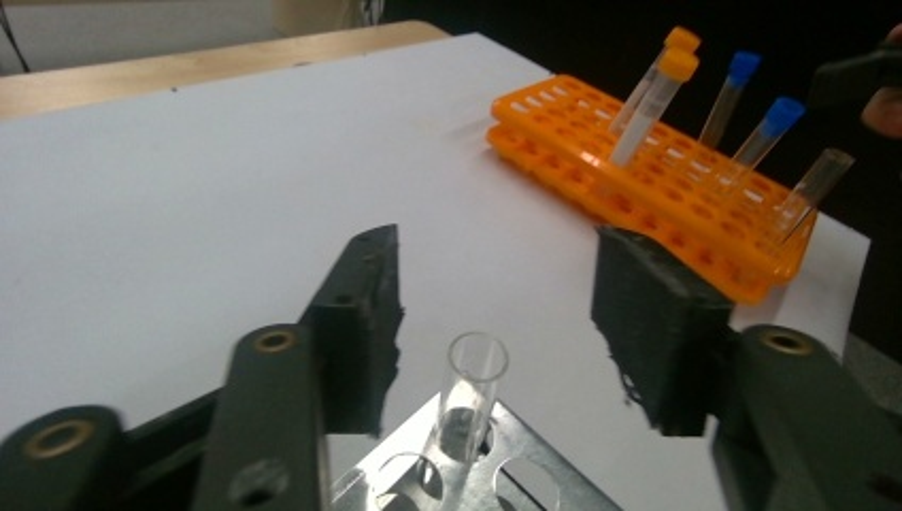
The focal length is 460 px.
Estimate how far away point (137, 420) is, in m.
0.190
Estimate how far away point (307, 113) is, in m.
0.389
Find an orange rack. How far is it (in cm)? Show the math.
Position in the image: (658, 196)
Edges: (503, 97), (798, 266)
Apparent size = sqrt((798 - 503)^2 + (266 - 97)^2) = 340 px
True size: about 24.0 cm
Depth = focal length * true size / apparent size = 460 * 24.0 / 340 = 32.5 cm
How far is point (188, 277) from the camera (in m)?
0.247
